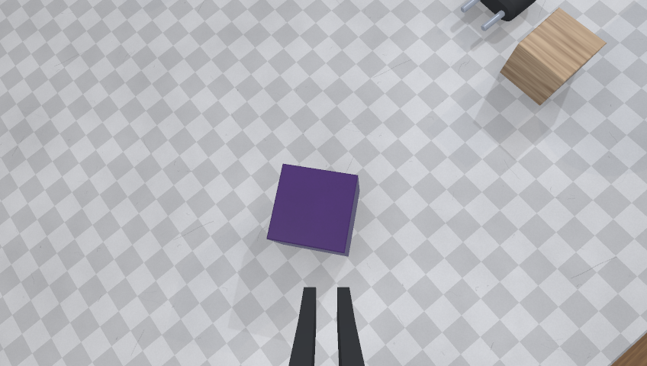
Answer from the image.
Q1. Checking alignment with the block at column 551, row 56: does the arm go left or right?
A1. Right

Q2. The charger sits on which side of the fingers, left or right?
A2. Right

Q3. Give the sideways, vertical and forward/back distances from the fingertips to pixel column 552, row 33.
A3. 129mm to the right, 90mm up, 140mm forward

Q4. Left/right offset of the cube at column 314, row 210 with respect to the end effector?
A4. 6mm to the left

